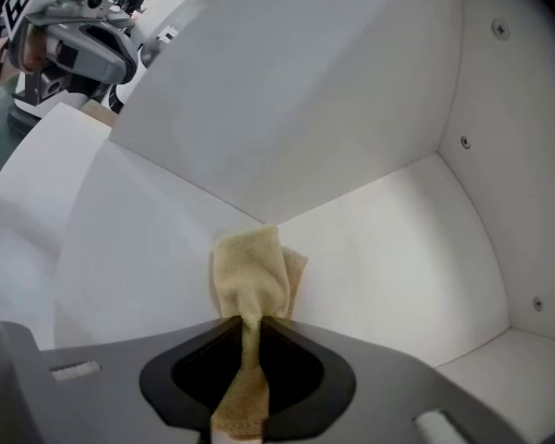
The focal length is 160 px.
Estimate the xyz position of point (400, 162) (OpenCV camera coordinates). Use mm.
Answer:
(183, -91, 216)

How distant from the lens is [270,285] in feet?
0.374

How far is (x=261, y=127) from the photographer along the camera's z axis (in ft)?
0.435

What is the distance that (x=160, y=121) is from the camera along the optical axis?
99 mm

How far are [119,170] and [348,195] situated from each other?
0.264m

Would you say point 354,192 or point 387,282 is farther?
point 354,192

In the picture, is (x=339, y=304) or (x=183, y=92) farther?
(x=339, y=304)

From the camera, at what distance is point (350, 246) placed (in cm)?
21.3

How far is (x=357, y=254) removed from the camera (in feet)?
0.680

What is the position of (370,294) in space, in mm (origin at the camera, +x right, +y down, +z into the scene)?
(120, 88, 186)

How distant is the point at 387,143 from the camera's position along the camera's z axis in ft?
0.607

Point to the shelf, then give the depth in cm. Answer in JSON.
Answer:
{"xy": [388, 252], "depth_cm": 19.0}

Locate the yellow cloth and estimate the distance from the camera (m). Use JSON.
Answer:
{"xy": [254, 274], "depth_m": 0.111}

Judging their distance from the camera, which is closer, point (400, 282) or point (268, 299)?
point (268, 299)

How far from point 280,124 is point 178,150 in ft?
0.301

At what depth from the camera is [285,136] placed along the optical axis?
0.148 metres

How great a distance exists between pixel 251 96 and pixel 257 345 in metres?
0.176

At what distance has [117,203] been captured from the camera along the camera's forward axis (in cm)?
8.9
